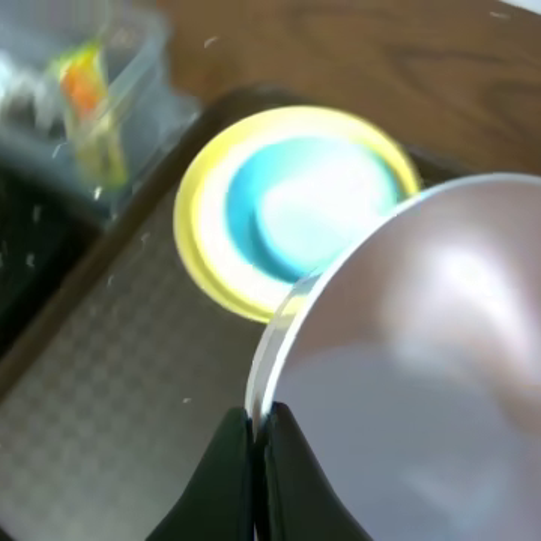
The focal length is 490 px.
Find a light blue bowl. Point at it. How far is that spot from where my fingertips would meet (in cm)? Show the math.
Where the fingertips would meet: pixel (246, 447), depth ≈ 9.5 cm
Light blue bowl: pixel (314, 190), depth ≈ 38.7 cm
Forward = object depth - fingertip depth = 38.7 - 9.5 = 29.2 cm
Right of the fingertips ≈ 5.3 cm
Down from the fingertips ≈ -9.7 cm
Total distance = √(forward² + right² + down²) = √(29.2² + 5.3² + (-9.7)²) = 31.2 cm
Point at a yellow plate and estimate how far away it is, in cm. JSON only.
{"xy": [250, 298], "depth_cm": 36.3}
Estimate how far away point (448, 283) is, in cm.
13.6
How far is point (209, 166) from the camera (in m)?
0.40
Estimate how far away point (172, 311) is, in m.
0.37
